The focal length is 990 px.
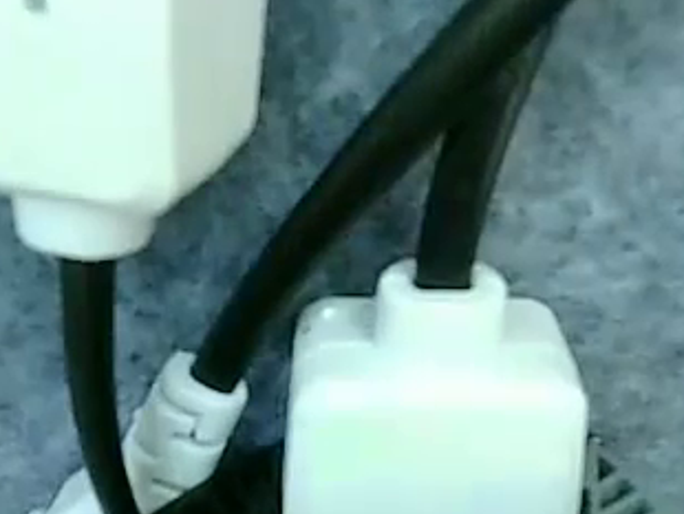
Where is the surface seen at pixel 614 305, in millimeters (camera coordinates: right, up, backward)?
(27, -5, -101)

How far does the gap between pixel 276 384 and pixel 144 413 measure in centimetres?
1.5

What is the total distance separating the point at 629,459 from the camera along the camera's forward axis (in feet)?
0.371

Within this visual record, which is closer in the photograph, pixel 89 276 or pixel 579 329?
pixel 89 276

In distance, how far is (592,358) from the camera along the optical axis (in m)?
0.105

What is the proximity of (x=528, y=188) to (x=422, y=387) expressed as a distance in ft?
0.069

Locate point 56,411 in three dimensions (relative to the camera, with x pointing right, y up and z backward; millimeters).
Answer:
(-32, -17, -110)

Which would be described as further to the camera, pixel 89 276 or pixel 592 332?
pixel 592 332

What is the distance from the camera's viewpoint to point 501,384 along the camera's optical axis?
3.55 inches

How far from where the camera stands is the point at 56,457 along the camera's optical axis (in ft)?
0.373

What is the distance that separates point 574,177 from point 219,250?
3.4 centimetres

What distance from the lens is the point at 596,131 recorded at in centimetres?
9.0

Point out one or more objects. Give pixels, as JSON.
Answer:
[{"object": "black cord", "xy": [453, 184]}, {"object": "small white outlet socket", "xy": [433, 437]}]

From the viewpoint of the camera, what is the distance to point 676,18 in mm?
85

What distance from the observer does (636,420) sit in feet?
0.359

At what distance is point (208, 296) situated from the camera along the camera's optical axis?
0.330 feet
